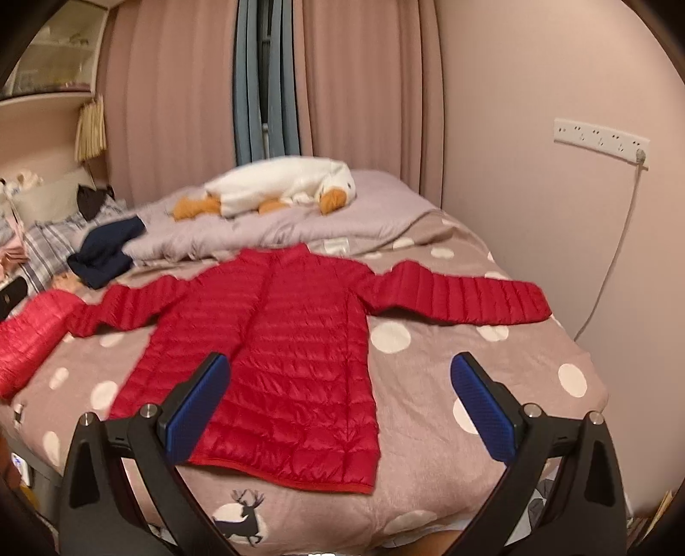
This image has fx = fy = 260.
Would you say the spot at x=130, y=285 lies more than 30 centimetres from where the camera is? Answer yes or no. Answer: yes
How far is the spot at x=130, y=285 to the spot at x=168, y=403 in cm? Round it. Leave out the unit. Answer: 79
Determine whether the spot at x=252, y=233 is positioned at a distance of less than 100 centimetres from the camera. Answer yes or no. Answer: yes
How far does the spot at x=475, y=182 lie from the point of view of this shot in cm? Round it. Leave out the unit. Answer: 121
What's the z-distance of the spot at x=421, y=87 from the camera in cm? Round it. Leave out the unit. Answer: 122
